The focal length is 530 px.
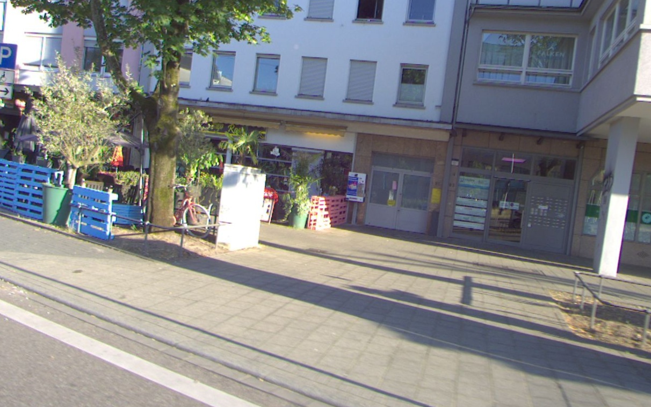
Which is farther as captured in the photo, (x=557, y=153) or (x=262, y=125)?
(x=262, y=125)

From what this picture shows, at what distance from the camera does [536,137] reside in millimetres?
18412

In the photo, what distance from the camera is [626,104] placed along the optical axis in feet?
40.1

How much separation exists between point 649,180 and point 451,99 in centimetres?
725

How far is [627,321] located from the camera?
8126 millimetres

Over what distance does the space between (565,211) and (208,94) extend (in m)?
14.3

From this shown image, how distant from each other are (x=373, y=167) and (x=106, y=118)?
11.8 meters

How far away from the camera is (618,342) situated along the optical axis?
6.81 m

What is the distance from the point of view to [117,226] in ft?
35.9

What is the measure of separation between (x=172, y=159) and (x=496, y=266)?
813 centimetres

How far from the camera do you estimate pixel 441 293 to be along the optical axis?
28.0ft

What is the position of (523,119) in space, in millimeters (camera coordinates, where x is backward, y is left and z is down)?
(-18434, -6934, -2822)

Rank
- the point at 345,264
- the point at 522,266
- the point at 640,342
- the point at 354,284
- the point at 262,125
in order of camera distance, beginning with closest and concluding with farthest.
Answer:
the point at 640,342 < the point at 354,284 < the point at 345,264 < the point at 522,266 < the point at 262,125

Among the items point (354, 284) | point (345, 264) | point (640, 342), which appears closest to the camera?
point (640, 342)

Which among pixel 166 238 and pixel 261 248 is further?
pixel 261 248

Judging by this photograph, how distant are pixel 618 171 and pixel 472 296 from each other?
7494 mm

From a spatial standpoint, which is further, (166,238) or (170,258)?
(166,238)

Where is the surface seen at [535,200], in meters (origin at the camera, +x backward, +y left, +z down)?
(-18.47, -7.36, -0.10)

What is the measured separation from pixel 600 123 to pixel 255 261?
1083cm

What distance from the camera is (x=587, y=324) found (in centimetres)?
773

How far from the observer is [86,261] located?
7.73 metres

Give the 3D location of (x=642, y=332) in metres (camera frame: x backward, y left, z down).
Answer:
(-7.47, -4.48, 1.75)

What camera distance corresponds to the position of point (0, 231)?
30.7 feet
